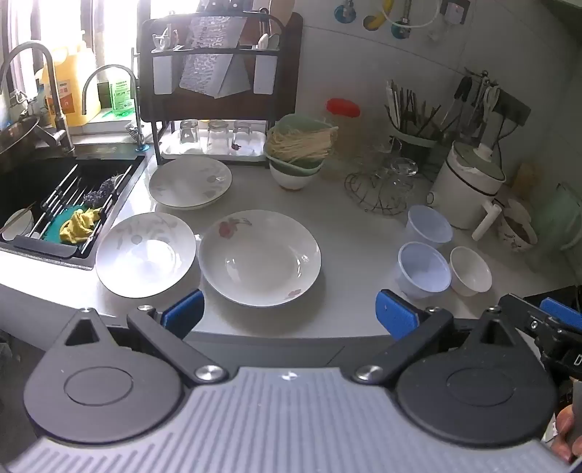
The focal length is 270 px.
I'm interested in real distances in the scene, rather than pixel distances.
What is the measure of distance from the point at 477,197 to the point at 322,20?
58.7 cm

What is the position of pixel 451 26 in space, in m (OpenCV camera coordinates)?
(0.463, -0.581, 0.510)

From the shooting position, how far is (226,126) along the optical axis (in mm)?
652

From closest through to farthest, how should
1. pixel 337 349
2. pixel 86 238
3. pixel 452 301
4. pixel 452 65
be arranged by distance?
pixel 337 349 → pixel 452 301 → pixel 86 238 → pixel 452 65

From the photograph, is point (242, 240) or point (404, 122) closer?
point (242, 240)

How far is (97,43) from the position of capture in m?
0.60

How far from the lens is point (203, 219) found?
52.3 cm

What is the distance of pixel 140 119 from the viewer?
617 millimetres

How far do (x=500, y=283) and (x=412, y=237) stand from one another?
28.5 cm

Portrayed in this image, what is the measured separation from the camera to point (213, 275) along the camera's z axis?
16.52 inches

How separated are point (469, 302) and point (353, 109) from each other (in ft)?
1.80

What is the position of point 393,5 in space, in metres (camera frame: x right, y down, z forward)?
(0.265, -0.573, 0.483)

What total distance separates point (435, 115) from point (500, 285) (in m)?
0.54

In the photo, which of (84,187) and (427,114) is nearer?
(84,187)

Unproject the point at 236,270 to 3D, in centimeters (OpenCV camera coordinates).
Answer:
(-8.9, 7.0, 45.0)

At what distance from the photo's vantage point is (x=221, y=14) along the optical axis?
402 millimetres

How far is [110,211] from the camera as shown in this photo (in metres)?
0.54

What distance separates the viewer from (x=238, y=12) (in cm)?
40.0

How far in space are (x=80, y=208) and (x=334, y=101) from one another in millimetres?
750

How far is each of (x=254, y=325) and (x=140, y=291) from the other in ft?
0.62

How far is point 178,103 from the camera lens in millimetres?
564

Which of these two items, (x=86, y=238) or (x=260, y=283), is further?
(x=86, y=238)

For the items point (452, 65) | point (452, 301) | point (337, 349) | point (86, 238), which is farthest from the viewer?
point (452, 65)
